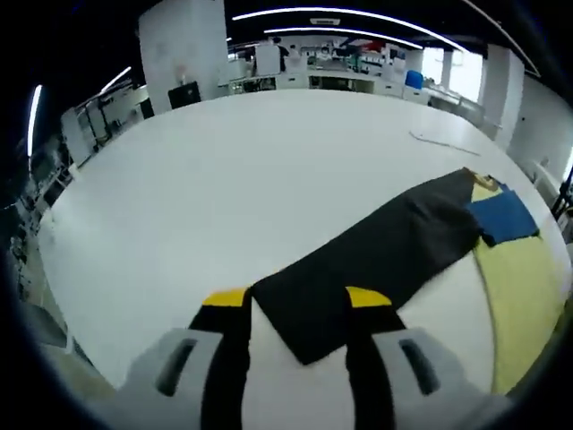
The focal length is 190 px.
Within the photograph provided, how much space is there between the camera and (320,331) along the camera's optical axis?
13.4 centimetres

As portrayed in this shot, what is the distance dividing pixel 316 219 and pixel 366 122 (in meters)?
0.401

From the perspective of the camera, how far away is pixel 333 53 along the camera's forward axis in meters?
4.134

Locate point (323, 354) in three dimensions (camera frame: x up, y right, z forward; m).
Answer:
(-0.114, 0.023, 0.120)

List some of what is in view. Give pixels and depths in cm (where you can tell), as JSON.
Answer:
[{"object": "dark sleeve", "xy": [376, 255], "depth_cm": 17.7}, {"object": "yellow garment", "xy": [519, 296]}]

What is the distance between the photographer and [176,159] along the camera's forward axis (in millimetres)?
370

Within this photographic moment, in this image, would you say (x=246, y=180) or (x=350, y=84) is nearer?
(x=246, y=180)

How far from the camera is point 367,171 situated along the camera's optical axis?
0.290m

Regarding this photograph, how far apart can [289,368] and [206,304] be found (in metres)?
0.090

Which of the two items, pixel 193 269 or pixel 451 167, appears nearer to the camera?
pixel 193 269

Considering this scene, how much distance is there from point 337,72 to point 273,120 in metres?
2.180

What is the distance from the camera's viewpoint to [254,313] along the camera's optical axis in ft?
0.485

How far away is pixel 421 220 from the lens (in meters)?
0.197

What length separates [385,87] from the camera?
176.8 cm

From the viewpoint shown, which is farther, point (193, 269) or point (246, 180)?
point (246, 180)

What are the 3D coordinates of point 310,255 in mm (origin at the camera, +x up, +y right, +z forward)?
(-43, 15, 185)

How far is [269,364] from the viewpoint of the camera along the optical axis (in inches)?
4.52

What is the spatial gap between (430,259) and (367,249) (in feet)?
0.255
